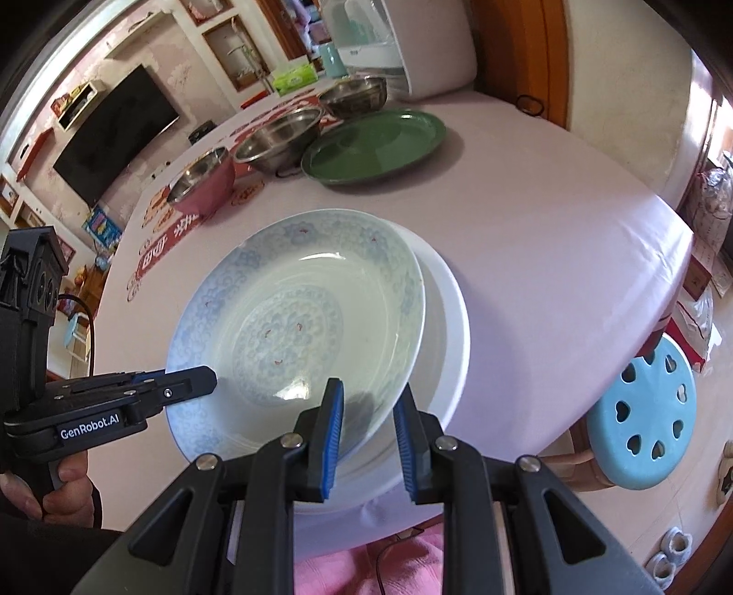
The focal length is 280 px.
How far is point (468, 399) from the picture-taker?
15.2 cm

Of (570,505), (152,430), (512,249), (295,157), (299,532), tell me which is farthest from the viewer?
(295,157)

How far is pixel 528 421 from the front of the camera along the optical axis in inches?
5.31

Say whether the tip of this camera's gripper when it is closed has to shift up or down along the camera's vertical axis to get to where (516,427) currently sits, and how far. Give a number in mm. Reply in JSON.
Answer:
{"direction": "down", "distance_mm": 28}

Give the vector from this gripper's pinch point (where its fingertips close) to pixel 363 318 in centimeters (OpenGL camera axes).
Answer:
(-0.4, 3.5, -2.2)

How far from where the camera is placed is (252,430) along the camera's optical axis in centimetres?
13.9

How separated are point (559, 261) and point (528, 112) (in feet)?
0.90

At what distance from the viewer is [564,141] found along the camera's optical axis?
0.23 m

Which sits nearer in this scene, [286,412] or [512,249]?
[286,412]

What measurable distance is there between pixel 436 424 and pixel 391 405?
0.02 m

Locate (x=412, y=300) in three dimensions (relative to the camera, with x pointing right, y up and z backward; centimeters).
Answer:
(2.1, 0.7, -13.0)

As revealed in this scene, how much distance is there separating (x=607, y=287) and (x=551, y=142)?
0.21 meters

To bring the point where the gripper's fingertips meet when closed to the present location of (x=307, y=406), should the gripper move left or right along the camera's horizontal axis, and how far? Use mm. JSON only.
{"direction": "left", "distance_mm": 33}

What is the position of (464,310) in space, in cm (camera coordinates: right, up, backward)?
(5.7, 0.3, -15.8)

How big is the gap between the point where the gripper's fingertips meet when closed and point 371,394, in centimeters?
0.1

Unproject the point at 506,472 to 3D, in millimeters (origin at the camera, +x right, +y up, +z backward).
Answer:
(41, -46, -66)

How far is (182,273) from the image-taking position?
310 millimetres

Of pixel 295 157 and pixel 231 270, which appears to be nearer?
pixel 231 270

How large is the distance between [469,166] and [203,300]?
0.890 feet

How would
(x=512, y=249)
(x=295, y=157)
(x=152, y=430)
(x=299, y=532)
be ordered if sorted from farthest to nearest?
(x=295, y=157) > (x=152, y=430) > (x=512, y=249) > (x=299, y=532)

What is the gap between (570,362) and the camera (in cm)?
14.0

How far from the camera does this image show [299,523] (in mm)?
142

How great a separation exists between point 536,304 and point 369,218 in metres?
0.12

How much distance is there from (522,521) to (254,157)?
0.39 metres

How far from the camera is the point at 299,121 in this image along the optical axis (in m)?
0.36

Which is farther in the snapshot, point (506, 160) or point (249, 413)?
point (506, 160)

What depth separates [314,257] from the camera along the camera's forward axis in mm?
184
